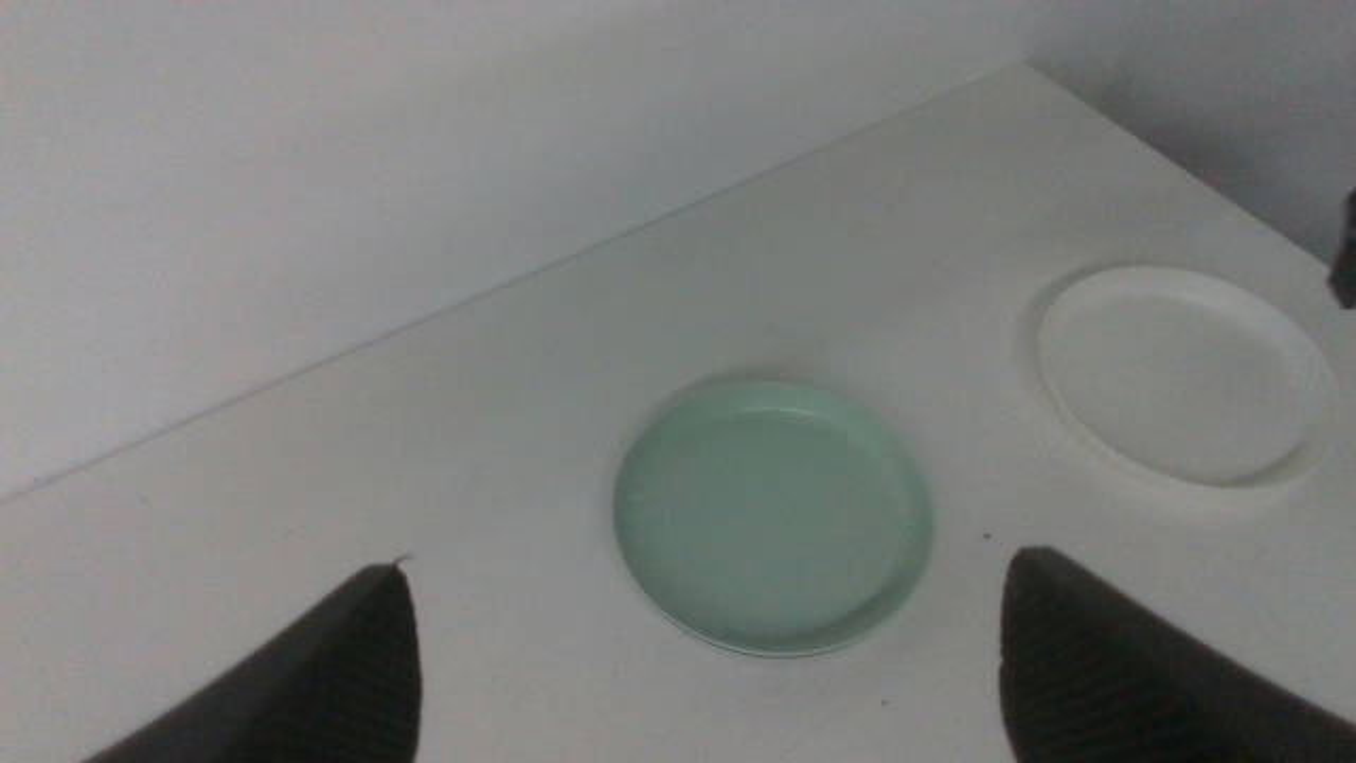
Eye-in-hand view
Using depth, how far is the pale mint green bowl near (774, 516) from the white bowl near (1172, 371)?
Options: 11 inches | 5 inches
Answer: 11 inches
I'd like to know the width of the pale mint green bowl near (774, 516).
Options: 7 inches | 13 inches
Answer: 7 inches
